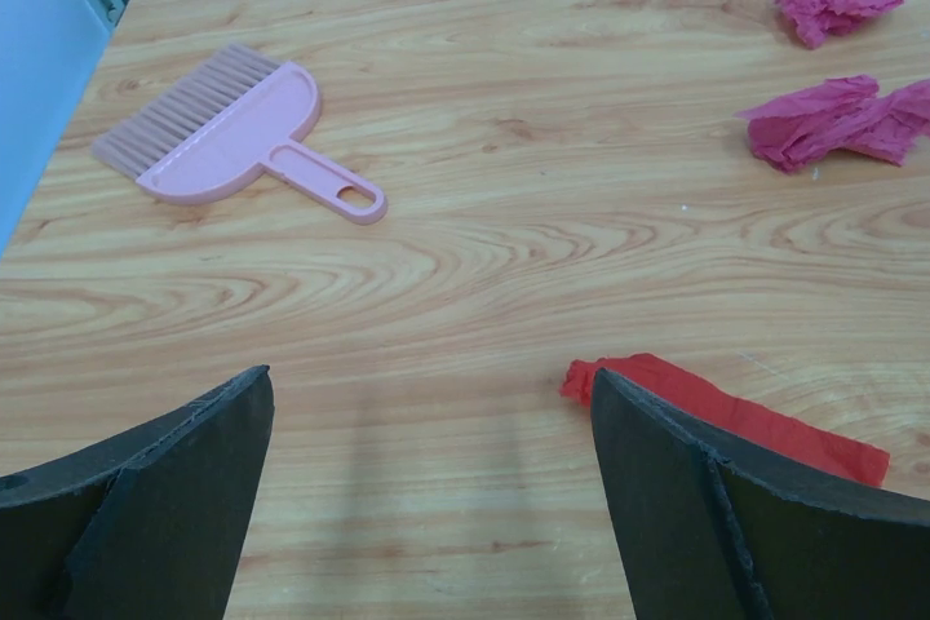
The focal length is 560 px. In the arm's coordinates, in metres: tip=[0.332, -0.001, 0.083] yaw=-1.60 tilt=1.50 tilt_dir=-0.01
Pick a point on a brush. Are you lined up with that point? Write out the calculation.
Brush: pixel (220, 129)
Spot straight below the gripper: (462, 472)
Offset right in the image ~ -0.135 m
Offset up in the image ~ 0.202 m
Image right, in the arm's axes = (cos(yaw), sin(yaw)) = (cos(-1.60), sin(-1.60)) = (-0.029, -1.000)
Image up, in the arm's axes = (-sin(yaw), cos(yaw)) = (1.000, -0.029)
Move = offset right * image right + offset up * image up = -0.135 * (-0.029, -1.000) + 0.202 * (1.000, -0.029) = (0.206, 0.129) m
New position = tip + move = (0.332, -0.001) + (0.206, 0.129) = (0.538, 0.128) m
Length of the move = sqrt(0.206**2 + 0.129**2) = 0.243 m
Lined up (within 0.02 m)? 0.243 >= 0.02, so no
